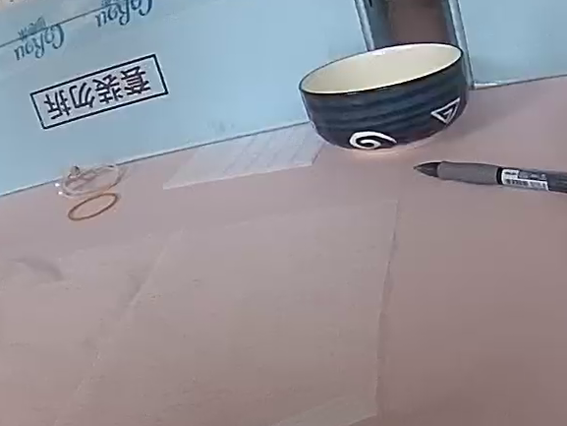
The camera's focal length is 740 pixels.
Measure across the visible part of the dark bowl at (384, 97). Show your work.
Physical size ≈ 10.7 cm
Edges: (309, 118), (466, 77)
Apparent size = √((466 − 309)² + (118 − 77)²) = 162 px
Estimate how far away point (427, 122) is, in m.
0.453
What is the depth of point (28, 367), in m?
0.367
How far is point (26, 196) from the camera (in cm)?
64.4
